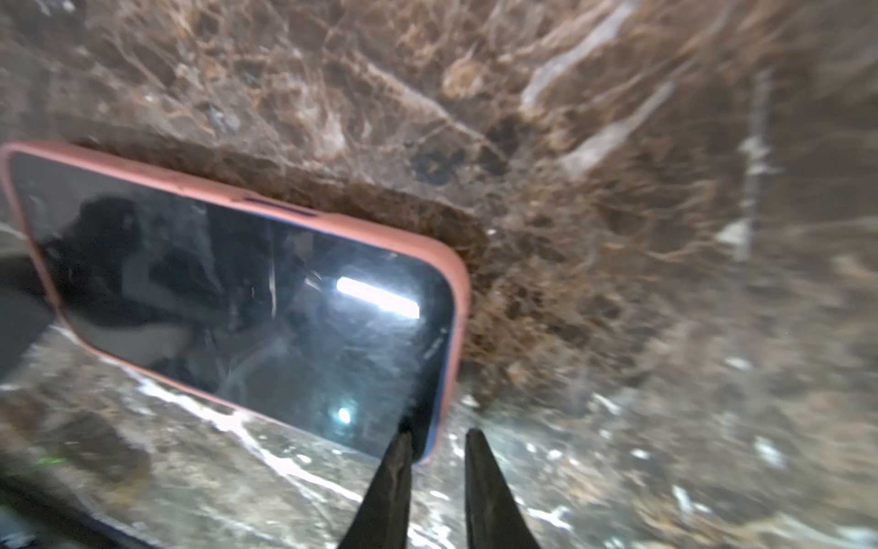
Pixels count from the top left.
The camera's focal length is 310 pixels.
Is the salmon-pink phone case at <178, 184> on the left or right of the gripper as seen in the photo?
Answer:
Left
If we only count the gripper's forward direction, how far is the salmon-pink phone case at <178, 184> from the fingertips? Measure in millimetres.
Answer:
Approximately 22 mm
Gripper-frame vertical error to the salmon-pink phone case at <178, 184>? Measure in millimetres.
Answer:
71 mm up
